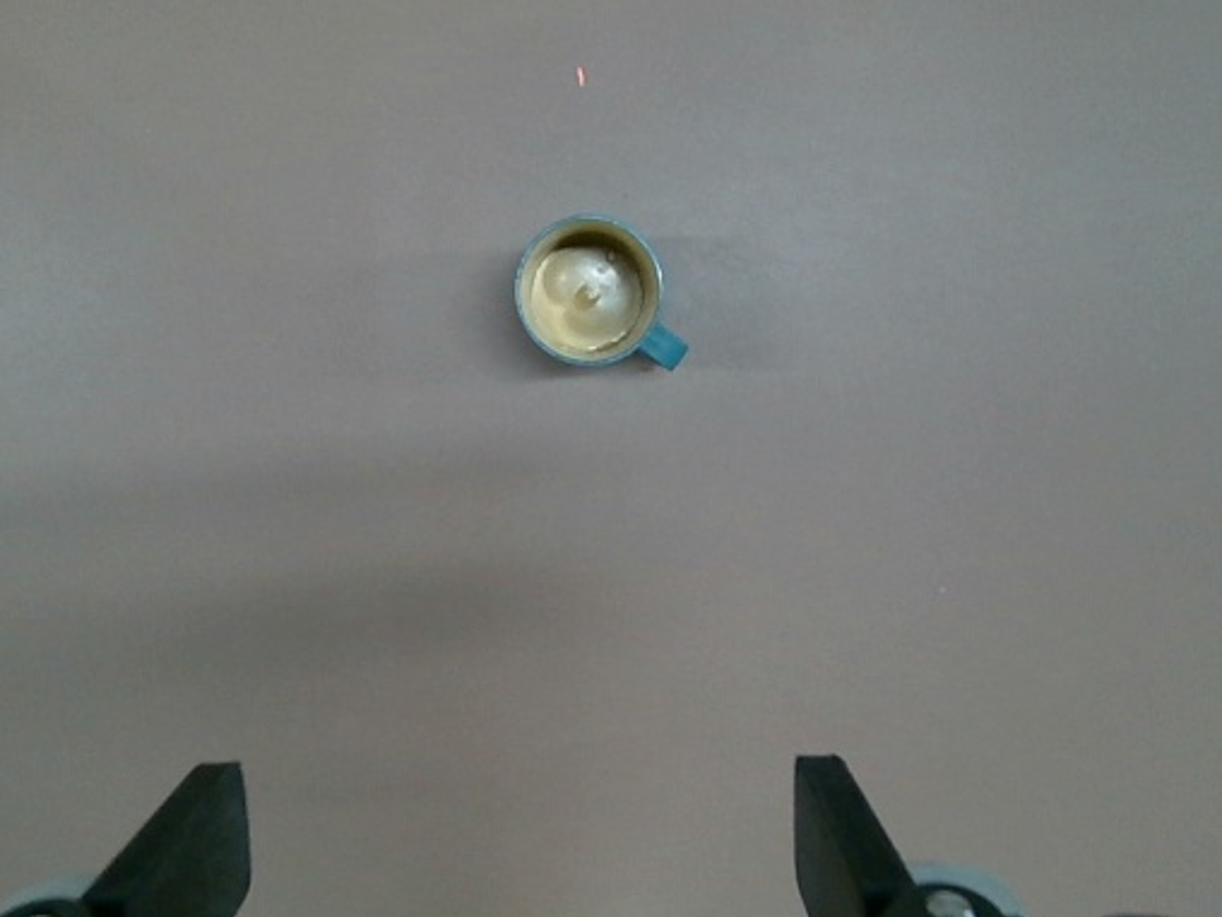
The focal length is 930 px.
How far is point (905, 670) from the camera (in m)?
0.635
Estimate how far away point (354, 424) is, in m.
0.619
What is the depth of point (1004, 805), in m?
0.646
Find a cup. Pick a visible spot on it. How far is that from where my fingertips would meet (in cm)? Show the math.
Where the fingertips would meet: at (522, 776), depth ≈ 16.4 cm
Cup: at (590, 277), depth ≈ 60.5 cm
Ahead = object depth - fingertip depth = 60.5 - 16.4 = 44.1 cm
Right of the fingertips ≈ 1.5 cm
Down from the fingertips ≈ -16.3 cm
Distance = √(ahead² + right² + down²) = √(44.1² + 1.5² + (-16.3)²) = 47.0 cm
